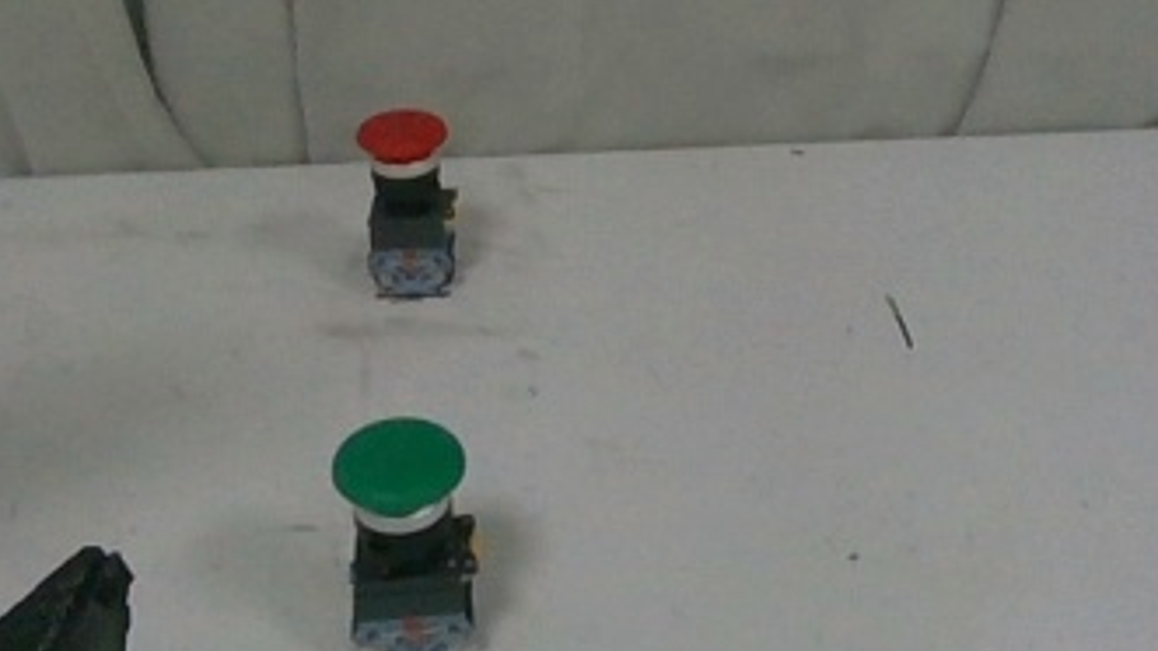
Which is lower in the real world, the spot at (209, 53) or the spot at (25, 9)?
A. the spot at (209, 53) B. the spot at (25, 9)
A.
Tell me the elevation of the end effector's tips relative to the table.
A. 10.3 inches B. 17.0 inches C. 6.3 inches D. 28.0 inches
A.
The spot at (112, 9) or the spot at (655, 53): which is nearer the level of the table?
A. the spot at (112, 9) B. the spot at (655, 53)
B.
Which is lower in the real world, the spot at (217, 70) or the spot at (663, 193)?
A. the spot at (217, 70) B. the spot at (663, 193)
B.
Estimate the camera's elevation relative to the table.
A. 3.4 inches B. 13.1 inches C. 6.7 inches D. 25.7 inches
B.
